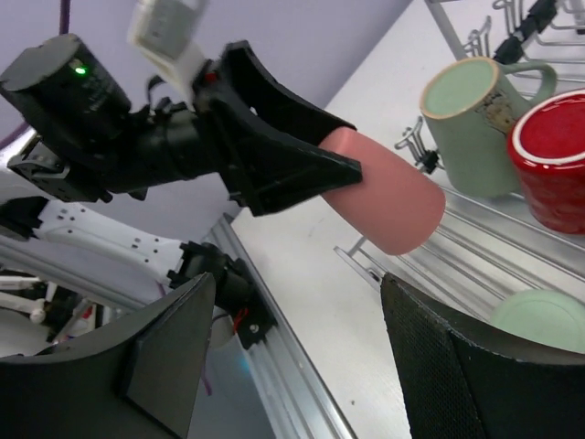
Prompt: Approaching the pink cup @ [384, 187] to sweep it over to the mint cup @ [545, 320]: come at it from the right or left, in camera terms?
Response: Left

Prompt: Sweeping across the image from its right edge, which of the mint cup @ [545, 320] or the pink cup @ [384, 187] would the gripper draw level with first?
Response: The mint cup

